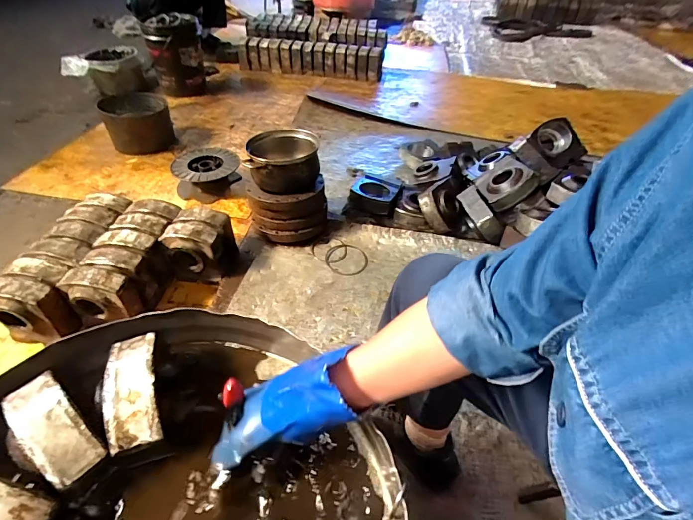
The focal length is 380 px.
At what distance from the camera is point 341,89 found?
2193mm

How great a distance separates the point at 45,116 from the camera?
2012 millimetres

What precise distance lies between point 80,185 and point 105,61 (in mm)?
1102

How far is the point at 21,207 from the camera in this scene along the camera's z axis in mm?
1482

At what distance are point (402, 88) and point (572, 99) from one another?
0.99 m

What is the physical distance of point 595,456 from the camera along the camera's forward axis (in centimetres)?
22.8

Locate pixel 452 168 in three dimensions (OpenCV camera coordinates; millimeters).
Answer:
(405, -352, 1469)

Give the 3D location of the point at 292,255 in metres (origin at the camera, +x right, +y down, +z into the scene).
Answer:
(-0.170, -0.015, 1.204)

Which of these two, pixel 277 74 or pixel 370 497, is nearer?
pixel 370 497

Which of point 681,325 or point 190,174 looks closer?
point 681,325

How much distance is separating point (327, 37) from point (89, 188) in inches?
68.22

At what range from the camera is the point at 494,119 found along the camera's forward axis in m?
2.08

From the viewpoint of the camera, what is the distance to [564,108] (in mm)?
2243

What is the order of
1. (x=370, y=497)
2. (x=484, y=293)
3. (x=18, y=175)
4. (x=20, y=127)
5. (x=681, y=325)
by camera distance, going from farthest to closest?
(x=20, y=127), (x=18, y=175), (x=370, y=497), (x=484, y=293), (x=681, y=325)

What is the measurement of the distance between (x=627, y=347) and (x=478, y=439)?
2.384 feet

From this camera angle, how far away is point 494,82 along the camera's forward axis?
228.4cm

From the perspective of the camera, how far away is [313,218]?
1.25m

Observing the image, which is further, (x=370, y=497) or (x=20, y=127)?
(x=20, y=127)

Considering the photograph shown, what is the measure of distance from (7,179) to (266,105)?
117.5cm

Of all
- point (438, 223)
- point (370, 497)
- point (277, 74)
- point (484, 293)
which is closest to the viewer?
point (484, 293)

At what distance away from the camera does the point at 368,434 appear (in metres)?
0.55

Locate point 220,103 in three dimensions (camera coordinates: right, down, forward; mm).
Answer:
(-677, -839, 2056)

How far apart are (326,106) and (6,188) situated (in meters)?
1.41
